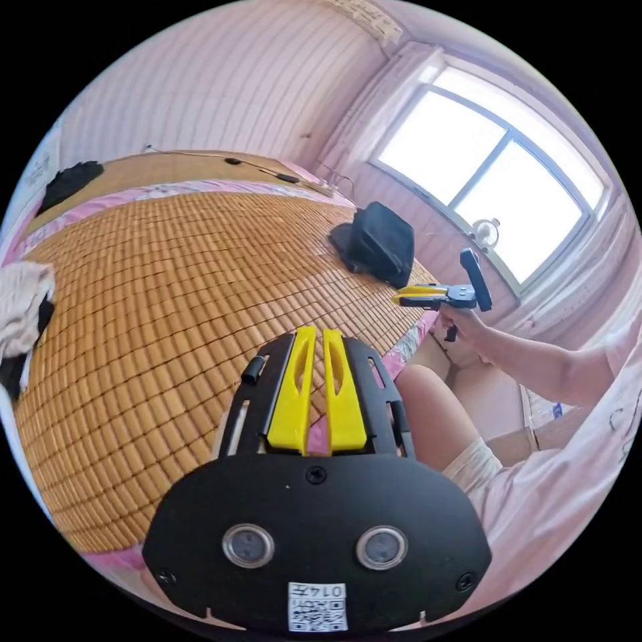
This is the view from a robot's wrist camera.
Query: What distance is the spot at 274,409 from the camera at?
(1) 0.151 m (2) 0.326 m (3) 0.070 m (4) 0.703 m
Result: (3) 0.070 m
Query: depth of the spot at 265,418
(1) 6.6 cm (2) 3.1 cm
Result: (1) 6.6 cm
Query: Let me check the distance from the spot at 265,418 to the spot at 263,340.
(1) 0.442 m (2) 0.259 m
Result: (2) 0.259 m
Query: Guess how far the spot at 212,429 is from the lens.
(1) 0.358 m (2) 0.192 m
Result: (2) 0.192 m
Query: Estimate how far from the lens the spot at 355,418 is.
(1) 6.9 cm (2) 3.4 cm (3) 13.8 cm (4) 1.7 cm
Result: (1) 6.9 cm
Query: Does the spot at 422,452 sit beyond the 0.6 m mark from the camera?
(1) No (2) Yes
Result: (1) No
